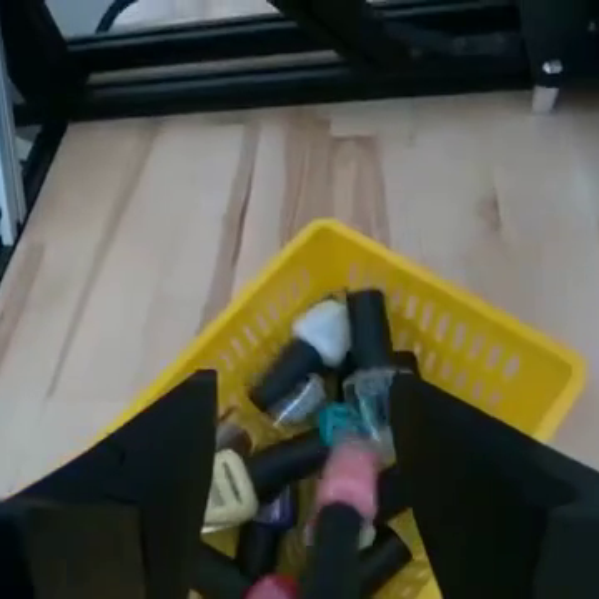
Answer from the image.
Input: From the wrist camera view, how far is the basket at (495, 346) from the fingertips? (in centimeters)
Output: Around 11.1 cm to the basket at (495, 346).
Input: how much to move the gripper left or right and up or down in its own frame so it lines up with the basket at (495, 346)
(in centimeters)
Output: It's 7.5 cm to the right and 2.6 cm down.
